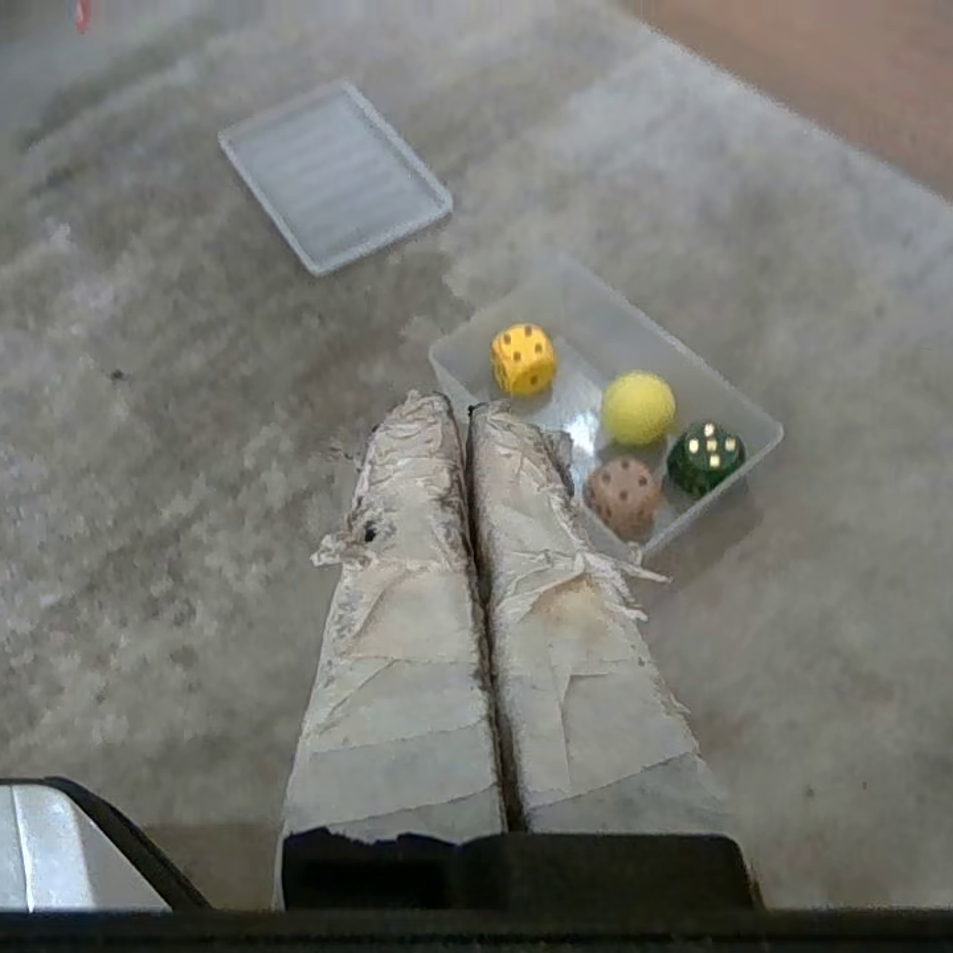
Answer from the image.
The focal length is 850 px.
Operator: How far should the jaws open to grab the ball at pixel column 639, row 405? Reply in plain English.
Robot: Something like 6.4 centimetres.
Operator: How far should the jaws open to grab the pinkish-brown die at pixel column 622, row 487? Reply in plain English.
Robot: Something like 6.1 centimetres.
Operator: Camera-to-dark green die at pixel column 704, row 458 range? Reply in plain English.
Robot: It's about 72.6 centimetres away.
